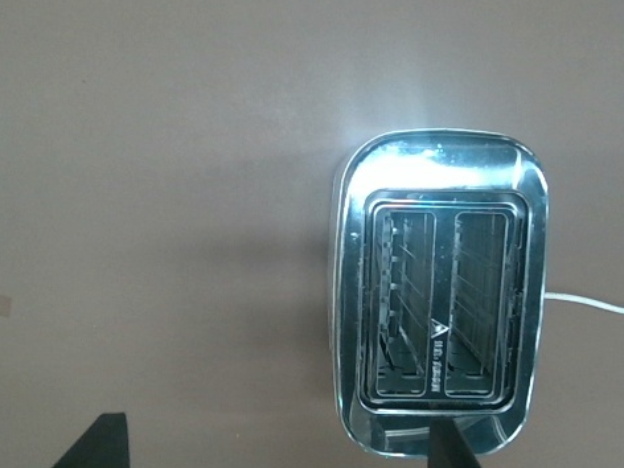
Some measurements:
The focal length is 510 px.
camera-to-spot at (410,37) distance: 532 millimetres
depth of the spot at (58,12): 530 millimetres
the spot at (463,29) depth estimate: 531 millimetres
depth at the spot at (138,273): 561 millimetres
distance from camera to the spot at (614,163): 546 millimetres
